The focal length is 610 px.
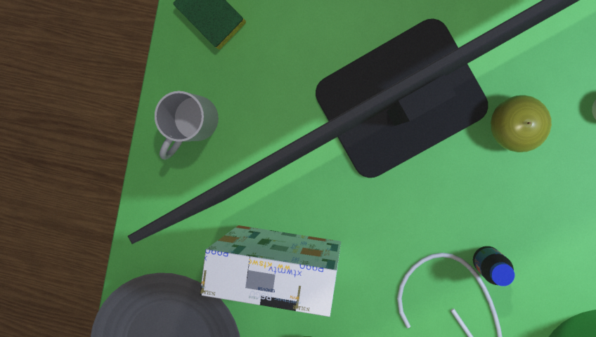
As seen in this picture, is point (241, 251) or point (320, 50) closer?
point (241, 251)

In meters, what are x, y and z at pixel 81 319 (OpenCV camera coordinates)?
(-0.634, 0.443, 1.770)

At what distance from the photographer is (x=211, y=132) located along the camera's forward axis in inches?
36.80

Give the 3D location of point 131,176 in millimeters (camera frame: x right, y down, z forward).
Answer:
(-266, 13, 963)

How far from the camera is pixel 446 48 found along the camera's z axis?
89.5 cm

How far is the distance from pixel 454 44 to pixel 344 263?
1.213 feet

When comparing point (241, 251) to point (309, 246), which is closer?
point (241, 251)

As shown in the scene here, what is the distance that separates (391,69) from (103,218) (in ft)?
3.72

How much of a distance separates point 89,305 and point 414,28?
1.32 metres

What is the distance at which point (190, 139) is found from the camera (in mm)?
863

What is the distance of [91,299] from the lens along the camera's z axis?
1.76m

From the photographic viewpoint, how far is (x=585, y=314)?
89.2cm

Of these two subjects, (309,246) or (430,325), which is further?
(430,325)

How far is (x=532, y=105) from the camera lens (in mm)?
831

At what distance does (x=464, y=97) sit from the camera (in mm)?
897

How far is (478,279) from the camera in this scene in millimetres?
912

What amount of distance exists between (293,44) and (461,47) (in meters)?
0.48
